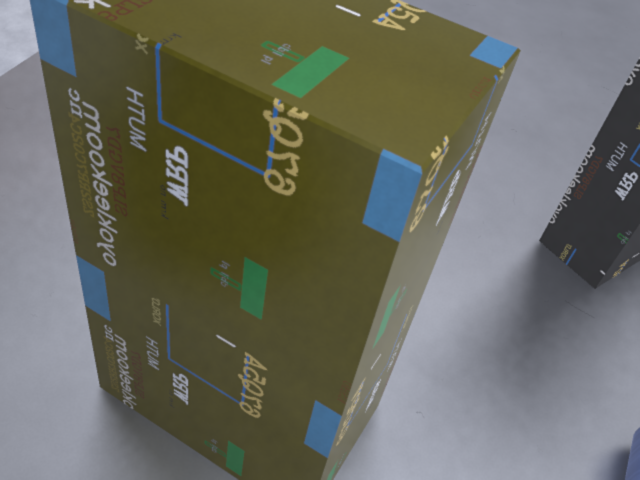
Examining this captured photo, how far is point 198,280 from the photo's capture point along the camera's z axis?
17.6 centimetres

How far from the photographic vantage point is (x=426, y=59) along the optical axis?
0.144 metres

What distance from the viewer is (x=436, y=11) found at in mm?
530

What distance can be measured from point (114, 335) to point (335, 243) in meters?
0.116

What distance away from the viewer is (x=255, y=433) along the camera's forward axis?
21.2 centimetres

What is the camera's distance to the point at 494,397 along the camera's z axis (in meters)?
0.283

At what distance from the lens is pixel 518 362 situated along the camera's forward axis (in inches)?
11.73

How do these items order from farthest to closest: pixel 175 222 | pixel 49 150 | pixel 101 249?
pixel 49 150 → pixel 101 249 → pixel 175 222

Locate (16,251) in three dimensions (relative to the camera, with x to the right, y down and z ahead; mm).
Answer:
(-139, 5, 301)

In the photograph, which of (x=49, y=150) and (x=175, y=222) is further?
(x=49, y=150)

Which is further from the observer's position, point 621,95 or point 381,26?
point 621,95

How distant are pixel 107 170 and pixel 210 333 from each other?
0.054 metres

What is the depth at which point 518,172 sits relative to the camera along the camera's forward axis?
15.62 inches

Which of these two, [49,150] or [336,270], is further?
[49,150]

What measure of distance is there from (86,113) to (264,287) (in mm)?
60

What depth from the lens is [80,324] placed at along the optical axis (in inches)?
10.98

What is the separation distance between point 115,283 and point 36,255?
120 mm

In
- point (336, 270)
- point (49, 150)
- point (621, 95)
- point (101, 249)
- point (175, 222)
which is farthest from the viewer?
point (49, 150)

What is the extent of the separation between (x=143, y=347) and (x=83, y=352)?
6.6 centimetres

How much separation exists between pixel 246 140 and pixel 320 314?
0.152ft

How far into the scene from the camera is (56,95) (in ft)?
0.526

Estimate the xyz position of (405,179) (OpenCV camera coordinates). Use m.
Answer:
(0.016, -0.011, 0.120)

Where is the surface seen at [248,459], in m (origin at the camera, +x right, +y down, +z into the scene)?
(-0.025, 0.075, 0.226)
